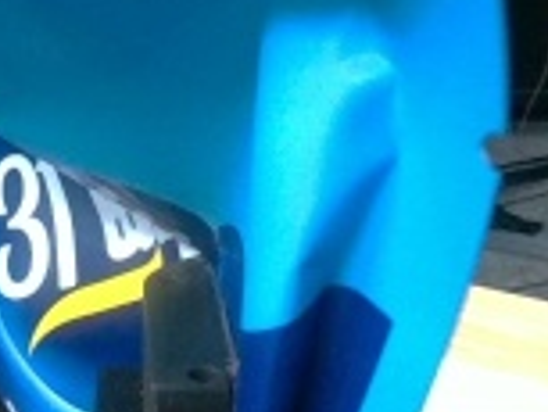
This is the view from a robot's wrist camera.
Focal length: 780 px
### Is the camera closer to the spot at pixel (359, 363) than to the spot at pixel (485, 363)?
Yes

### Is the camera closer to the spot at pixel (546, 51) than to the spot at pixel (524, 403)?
No

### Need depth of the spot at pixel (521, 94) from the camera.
67.3 inches

